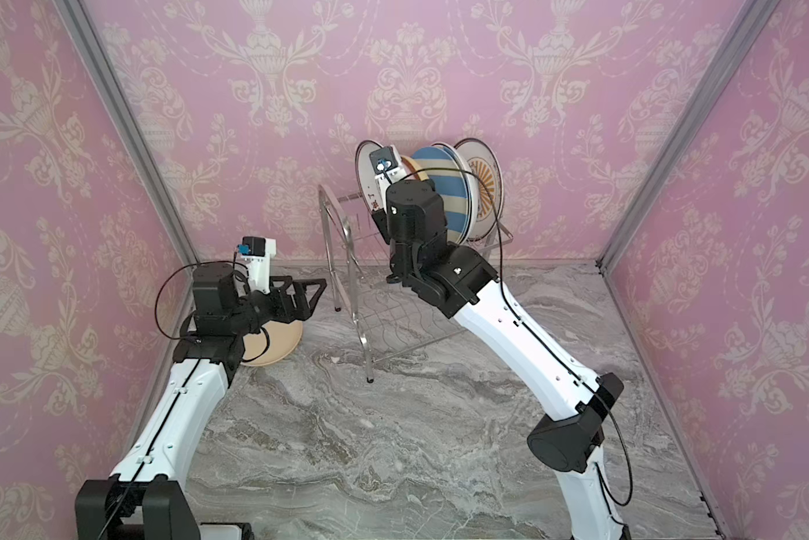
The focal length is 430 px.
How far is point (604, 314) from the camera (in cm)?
112.2
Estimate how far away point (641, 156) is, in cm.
100.7
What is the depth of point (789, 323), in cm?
72.4
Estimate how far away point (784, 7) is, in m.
0.728
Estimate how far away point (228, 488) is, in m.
0.851
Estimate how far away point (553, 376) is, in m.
0.502
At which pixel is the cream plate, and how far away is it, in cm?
(268, 345), 73.5 cm
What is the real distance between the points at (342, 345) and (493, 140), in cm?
59.5
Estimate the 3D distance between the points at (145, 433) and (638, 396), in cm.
98.3
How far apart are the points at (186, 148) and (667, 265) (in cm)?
116.6
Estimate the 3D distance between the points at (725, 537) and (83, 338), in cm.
129.5
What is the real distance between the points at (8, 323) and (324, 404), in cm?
57.4
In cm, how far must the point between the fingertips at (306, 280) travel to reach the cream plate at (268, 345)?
14.3
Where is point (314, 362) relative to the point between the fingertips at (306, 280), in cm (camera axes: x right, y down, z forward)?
-2.0, 18.5, 23.4
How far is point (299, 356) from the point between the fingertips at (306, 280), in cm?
29.9
